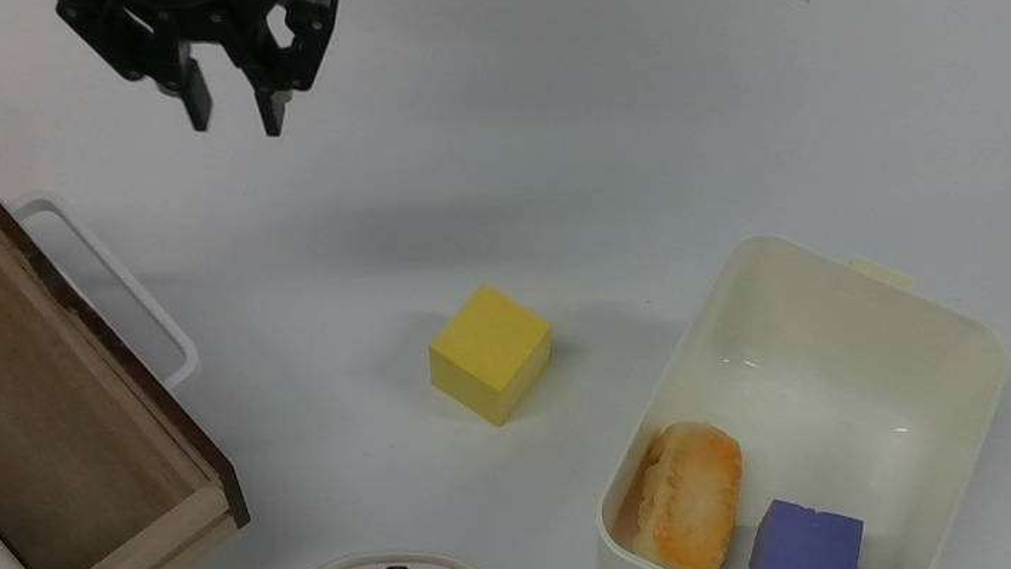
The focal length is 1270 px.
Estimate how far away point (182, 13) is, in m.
0.615
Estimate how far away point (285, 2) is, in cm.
61.1
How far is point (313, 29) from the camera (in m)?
0.614
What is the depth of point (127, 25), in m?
0.655
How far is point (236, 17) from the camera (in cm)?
61.5
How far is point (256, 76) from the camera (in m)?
0.653
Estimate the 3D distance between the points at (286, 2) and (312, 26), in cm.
1.6
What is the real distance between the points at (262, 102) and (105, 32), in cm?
8.5
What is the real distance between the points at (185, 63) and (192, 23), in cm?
5.0
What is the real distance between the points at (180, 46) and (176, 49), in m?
0.013
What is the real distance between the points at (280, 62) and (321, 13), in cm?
5.6
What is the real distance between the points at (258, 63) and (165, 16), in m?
0.052
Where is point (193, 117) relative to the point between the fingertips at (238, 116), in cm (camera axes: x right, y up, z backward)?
-2.1, -0.4, 1.4
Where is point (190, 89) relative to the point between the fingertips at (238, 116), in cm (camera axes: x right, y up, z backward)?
-1.9, 0.8, 2.9
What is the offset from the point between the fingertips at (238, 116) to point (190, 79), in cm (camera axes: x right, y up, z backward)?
-1.8, 1.3, 3.0
